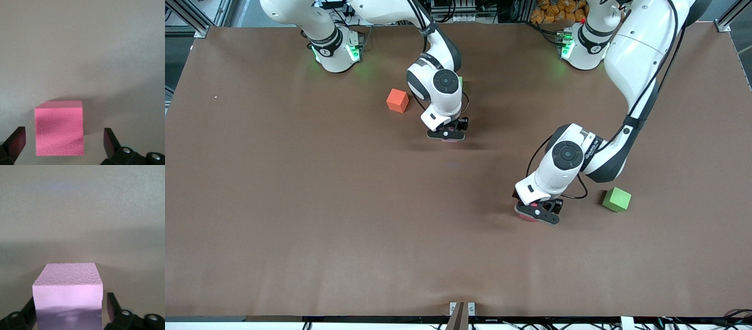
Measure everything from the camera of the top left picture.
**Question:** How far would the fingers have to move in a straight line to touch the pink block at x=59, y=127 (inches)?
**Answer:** Roughly 0.4 in.

